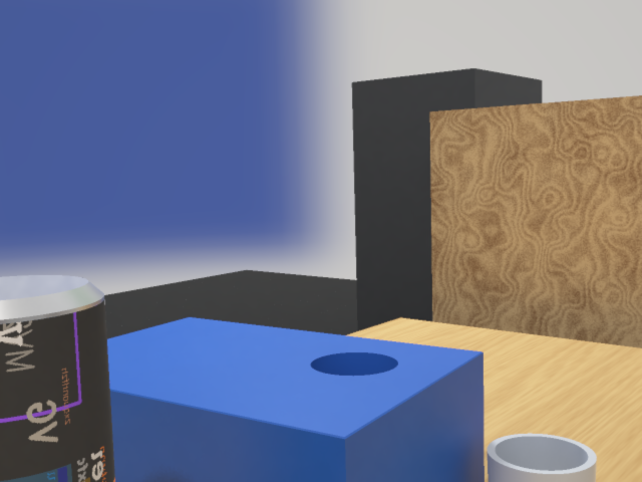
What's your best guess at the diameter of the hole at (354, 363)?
39 millimeters.

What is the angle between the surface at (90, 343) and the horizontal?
90 degrees.

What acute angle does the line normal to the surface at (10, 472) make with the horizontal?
0 degrees.

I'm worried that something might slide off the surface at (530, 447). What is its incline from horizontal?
89 degrees.

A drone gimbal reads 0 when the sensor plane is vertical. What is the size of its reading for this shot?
6 degrees.

